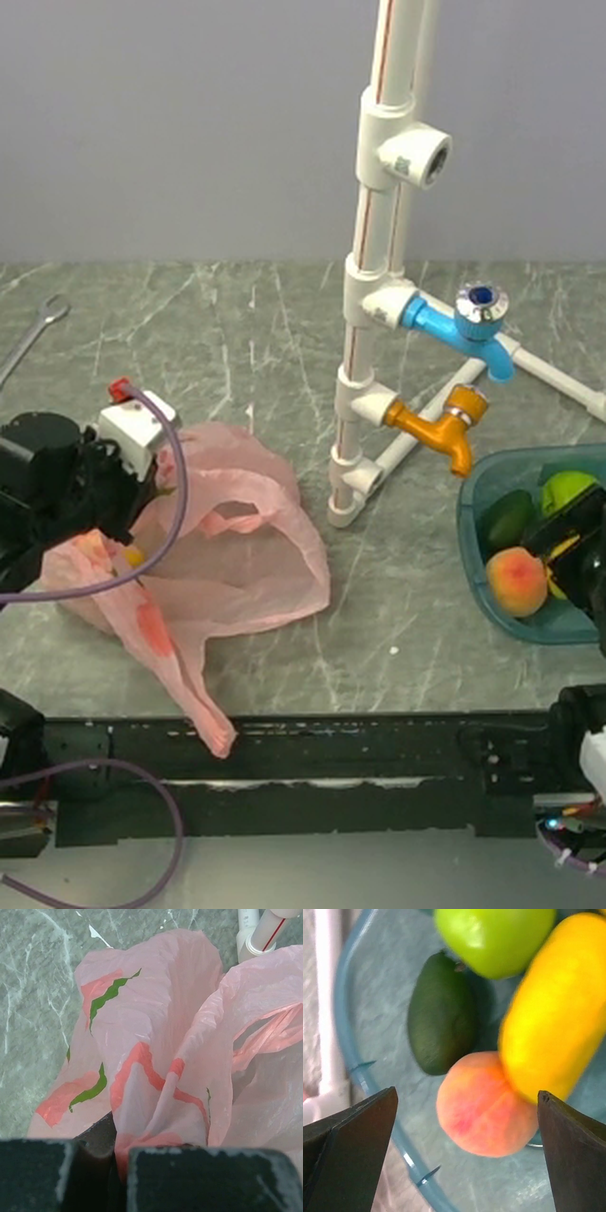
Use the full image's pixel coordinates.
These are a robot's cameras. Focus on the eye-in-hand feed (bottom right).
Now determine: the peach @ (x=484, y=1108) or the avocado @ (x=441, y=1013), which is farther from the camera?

It's the avocado.

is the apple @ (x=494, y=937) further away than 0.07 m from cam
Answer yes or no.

yes

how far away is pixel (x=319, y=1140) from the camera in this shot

Approximately 0.081 m.

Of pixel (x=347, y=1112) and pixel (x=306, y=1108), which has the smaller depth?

The nearer one is pixel (x=347, y=1112).

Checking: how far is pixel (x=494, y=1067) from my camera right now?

It's about 0.189 m away.

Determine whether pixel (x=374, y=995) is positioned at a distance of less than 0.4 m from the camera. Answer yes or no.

yes

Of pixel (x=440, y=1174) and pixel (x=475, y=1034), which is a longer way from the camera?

Pixel (x=440, y=1174), it's more distant.

